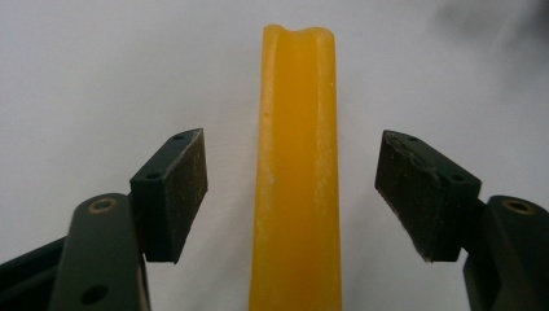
**Question:** Distance of the spot at pixel (x=518, y=30) from the lens? Reply in plain English.
**Answer:** The spot at pixel (x=518, y=30) is at a depth of 198 mm.

**Question:** Distance of the spot at pixel (x=31, y=163) from the lens? Reply in plain English.
**Answer:** The spot at pixel (x=31, y=163) is at a depth of 162 mm.

**Question:** Distance of the long yellow bar at (x=297, y=175) from the lens? Reply in plain English.
**Answer:** The long yellow bar at (x=297, y=175) is at a depth of 100 mm.

**Question:** Distance of the spot at pixel (x=273, y=193) from the lens? Reply in plain English.
**Answer:** The spot at pixel (x=273, y=193) is at a depth of 99 mm.

**Question:** Distance of the spot at pixel (x=190, y=25) from the lens? Reply in plain English.
**Answer:** The spot at pixel (x=190, y=25) is at a depth of 188 mm.

**Question:** Distance of the spot at pixel (x=207, y=222) from the lens? Reply in plain English.
**Answer:** The spot at pixel (x=207, y=222) is at a depth of 158 mm.

**Question:** If I drew a straight line from the long yellow bar at (x=297, y=175) to the spot at pixel (x=277, y=108), how long would it be? Reply in plain English.
**Answer:** As the crow flies, the long yellow bar at (x=297, y=175) to the spot at pixel (x=277, y=108) is 27 mm.

